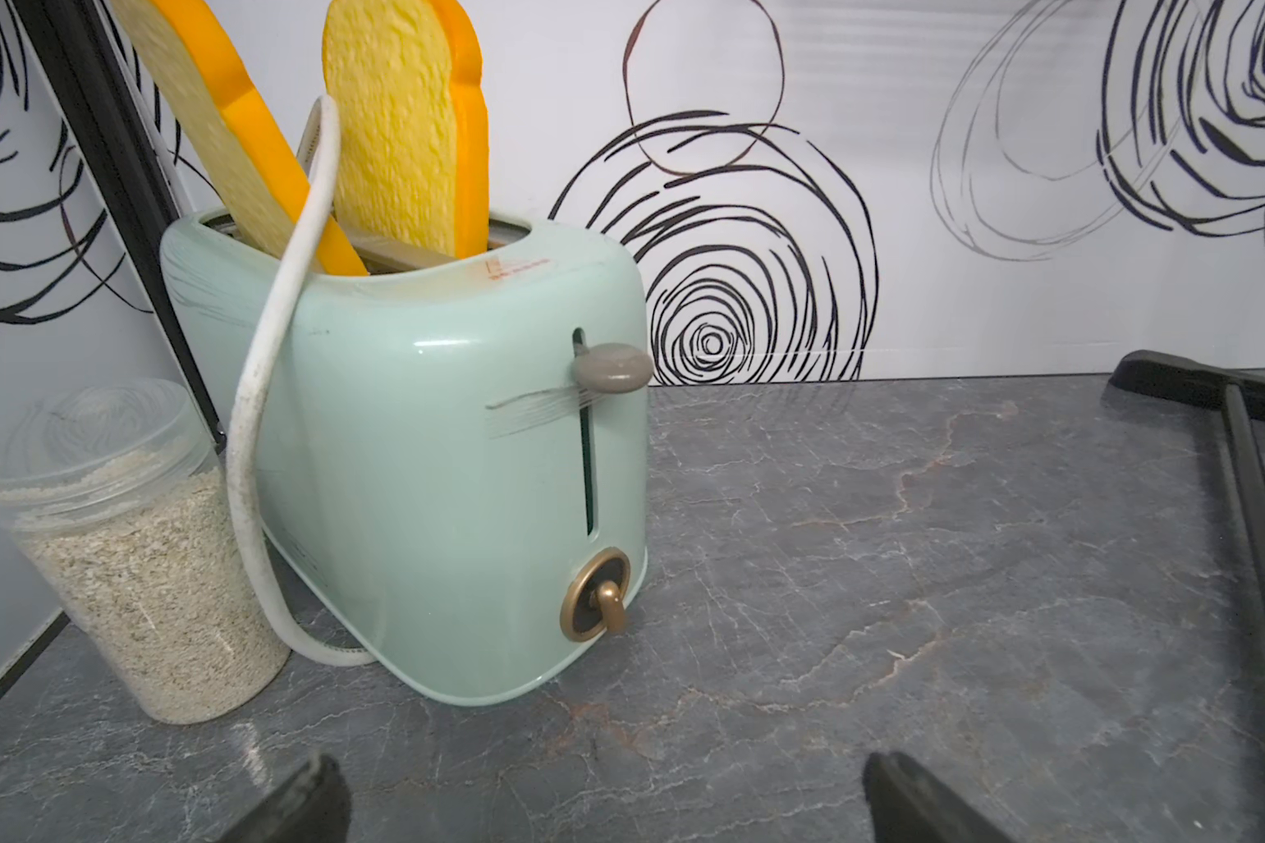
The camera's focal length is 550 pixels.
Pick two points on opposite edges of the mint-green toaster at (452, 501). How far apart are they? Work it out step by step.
True size ~ 15.8 cm
Opposite edges: (452, 262), (452, 703)
Size in the image = 703 - 262 = 441 px
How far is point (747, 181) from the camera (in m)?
0.447
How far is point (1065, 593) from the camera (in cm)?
29.0
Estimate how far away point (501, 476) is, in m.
0.180
